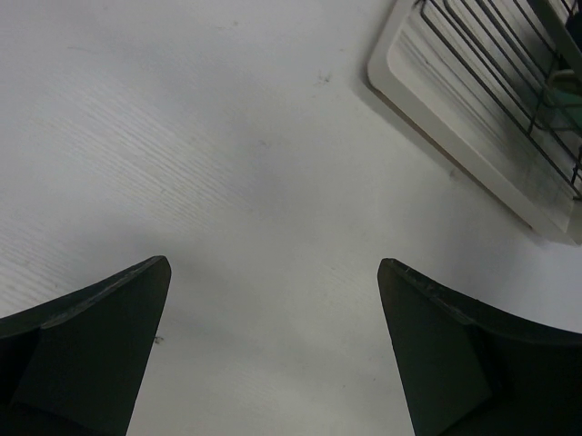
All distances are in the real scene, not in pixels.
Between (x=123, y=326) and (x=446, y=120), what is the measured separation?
1.182 feet

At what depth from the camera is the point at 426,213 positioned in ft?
1.293

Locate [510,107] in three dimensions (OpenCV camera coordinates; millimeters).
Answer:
(259, -135, 408)

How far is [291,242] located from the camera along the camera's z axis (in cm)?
32.5

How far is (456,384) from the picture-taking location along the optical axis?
8.7 cm

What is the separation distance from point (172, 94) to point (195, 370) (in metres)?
0.222

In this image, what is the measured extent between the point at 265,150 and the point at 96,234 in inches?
5.89

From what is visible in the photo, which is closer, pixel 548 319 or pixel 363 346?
pixel 363 346

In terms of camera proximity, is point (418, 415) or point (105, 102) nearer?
point (418, 415)

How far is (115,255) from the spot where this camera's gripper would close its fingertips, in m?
0.164

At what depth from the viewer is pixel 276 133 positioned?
314 mm

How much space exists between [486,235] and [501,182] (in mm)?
90

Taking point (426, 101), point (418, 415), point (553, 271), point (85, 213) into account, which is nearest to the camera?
point (418, 415)

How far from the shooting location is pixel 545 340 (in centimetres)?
6.4

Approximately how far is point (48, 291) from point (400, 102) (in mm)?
328

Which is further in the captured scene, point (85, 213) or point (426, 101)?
point (426, 101)

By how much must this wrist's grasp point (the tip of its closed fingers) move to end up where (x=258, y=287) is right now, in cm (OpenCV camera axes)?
(-2.0, 3.9, 16.2)

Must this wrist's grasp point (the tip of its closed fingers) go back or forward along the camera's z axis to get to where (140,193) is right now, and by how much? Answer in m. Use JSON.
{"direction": "forward", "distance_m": 0.118}

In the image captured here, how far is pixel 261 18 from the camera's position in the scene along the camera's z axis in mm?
302

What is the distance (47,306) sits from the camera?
0.085 metres

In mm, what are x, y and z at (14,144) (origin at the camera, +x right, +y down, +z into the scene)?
(-183, -53, 234)

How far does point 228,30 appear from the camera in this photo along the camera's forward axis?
0.954 ft

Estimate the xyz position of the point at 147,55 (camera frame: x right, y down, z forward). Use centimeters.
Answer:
(-10.6, -12.7, 26.6)

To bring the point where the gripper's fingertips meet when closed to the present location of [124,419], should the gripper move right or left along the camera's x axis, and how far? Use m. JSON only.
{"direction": "left", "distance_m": 0.044}

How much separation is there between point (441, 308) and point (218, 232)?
0.222m

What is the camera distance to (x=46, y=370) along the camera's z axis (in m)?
0.070

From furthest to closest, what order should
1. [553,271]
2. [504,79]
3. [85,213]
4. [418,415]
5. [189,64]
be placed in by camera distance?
[553,271], [504,79], [189,64], [85,213], [418,415]
